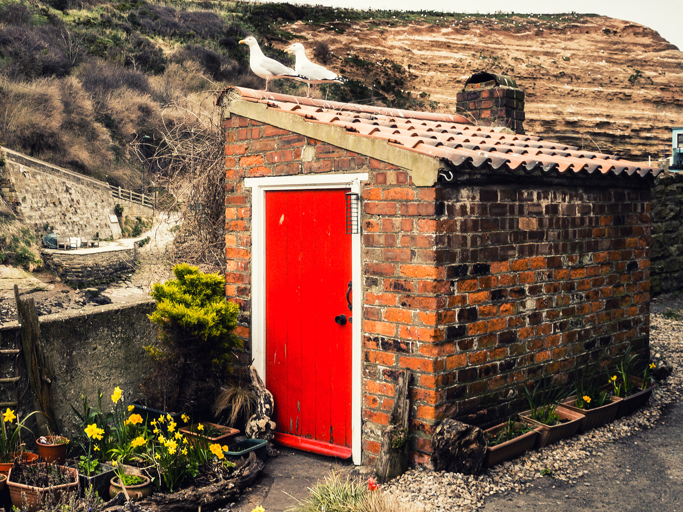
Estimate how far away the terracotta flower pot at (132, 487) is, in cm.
491.8
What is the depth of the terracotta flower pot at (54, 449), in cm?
528.9
